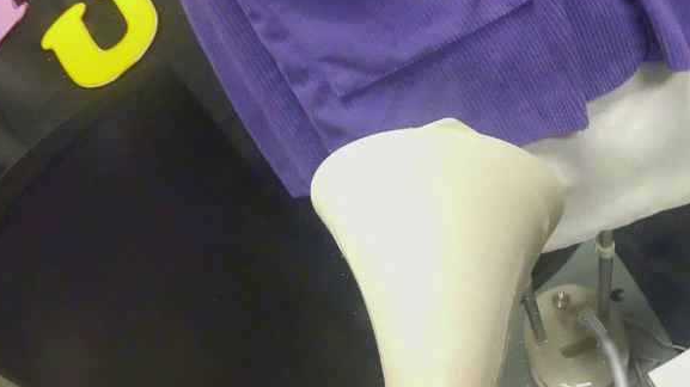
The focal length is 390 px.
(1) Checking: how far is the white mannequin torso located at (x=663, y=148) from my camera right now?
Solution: Roughly 22.0 cm
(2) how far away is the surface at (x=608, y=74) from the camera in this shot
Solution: Roughly 19.4 cm
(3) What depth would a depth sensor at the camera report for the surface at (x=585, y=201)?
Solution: Roughly 25.7 cm
